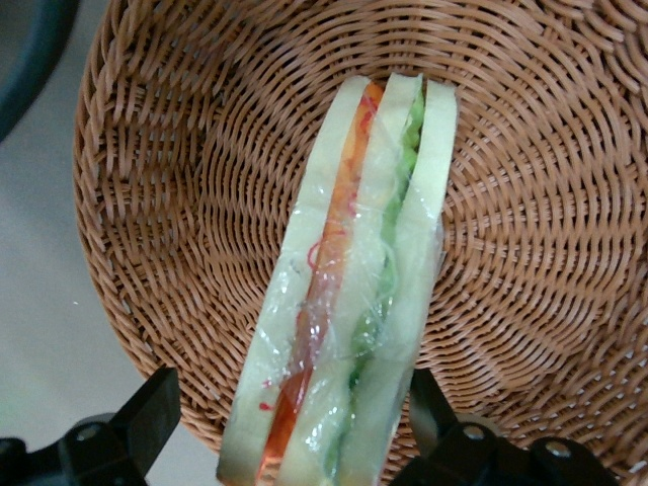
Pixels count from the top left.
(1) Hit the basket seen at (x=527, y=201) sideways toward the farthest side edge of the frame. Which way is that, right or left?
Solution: Left.
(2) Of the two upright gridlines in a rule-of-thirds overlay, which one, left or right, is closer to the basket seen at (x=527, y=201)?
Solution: Right.
